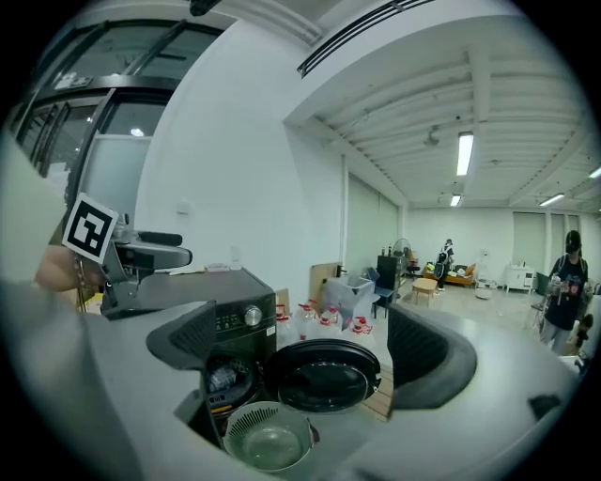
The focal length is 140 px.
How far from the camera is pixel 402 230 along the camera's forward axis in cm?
437.1

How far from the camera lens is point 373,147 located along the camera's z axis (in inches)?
79.73

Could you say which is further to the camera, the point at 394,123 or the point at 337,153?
the point at 337,153

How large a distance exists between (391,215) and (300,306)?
4254 mm

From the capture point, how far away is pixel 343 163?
2.091 metres

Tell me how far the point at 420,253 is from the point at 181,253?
600.2 cm

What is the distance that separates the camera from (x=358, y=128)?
5.416 ft

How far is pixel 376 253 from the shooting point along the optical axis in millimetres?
3306

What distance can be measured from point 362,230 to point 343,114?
2131 mm

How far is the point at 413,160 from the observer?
208.2 cm

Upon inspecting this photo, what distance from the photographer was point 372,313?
2.223 metres

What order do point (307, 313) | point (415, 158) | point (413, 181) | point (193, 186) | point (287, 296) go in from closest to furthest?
point (193, 186)
point (307, 313)
point (287, 296)
point (415, 158)
point (413, 181)

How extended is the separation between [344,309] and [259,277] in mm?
1015

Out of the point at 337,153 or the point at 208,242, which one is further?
the point at 337,153

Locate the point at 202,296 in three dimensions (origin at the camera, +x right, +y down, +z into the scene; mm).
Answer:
(-326, 195, 397)

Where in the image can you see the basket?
[267, 437]

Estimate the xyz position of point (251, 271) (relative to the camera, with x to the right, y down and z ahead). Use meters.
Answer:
(-0.458, 0.310, 1.268)

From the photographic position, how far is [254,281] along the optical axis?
61.7cm
